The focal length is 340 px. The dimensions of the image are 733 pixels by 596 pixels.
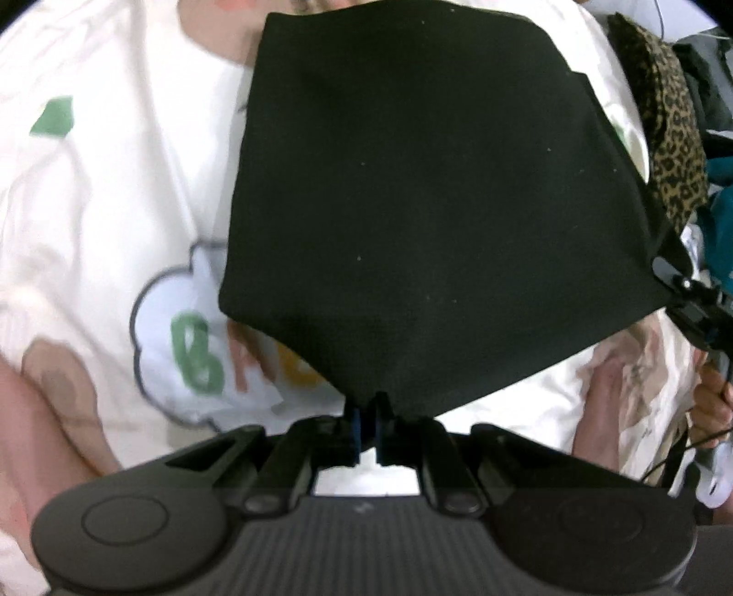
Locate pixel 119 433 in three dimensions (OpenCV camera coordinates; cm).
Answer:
(-15.1, 6.8, 15.8)

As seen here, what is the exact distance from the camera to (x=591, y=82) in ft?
0.846

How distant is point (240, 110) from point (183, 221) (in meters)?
0.076

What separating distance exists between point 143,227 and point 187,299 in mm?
50

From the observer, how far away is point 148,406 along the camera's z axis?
0.163 m

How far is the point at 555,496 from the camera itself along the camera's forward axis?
0.182 feet

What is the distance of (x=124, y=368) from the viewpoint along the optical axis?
15.8 centimetres

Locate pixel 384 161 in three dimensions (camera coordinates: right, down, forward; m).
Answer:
(0.010, -0.086, 0.165)

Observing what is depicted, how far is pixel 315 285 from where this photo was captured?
0.159 metres

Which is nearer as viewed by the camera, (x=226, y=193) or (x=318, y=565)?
(x=318, y=565)

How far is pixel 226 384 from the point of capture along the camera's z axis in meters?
0.173

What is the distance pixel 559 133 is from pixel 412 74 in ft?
0.408

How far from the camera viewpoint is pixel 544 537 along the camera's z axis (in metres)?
0.045

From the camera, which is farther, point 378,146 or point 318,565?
point 378,146

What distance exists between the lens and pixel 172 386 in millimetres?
166

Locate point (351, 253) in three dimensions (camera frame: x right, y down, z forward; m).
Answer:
(-0.007, -0.034, 0.164)

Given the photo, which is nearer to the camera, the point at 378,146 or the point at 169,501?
the point at 169,501

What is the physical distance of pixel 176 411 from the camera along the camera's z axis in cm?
16.7

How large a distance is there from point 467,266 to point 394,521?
0.158 m

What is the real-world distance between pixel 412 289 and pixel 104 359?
0.597 feet

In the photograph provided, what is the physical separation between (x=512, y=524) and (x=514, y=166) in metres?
0.212
